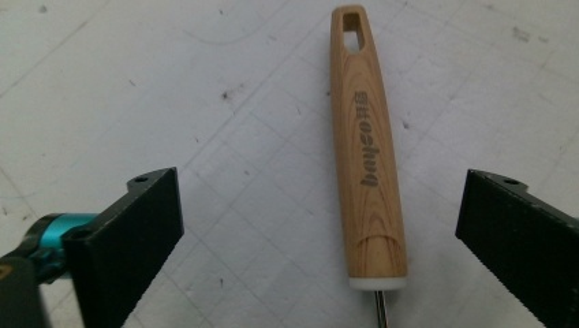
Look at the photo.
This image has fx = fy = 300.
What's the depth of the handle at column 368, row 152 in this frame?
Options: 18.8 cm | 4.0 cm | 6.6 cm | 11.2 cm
11.2 cm

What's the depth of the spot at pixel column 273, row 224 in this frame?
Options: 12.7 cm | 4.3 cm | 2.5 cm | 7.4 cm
12.7 cm

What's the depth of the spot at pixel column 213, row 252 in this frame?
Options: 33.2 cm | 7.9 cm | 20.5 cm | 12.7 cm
12.7 cm

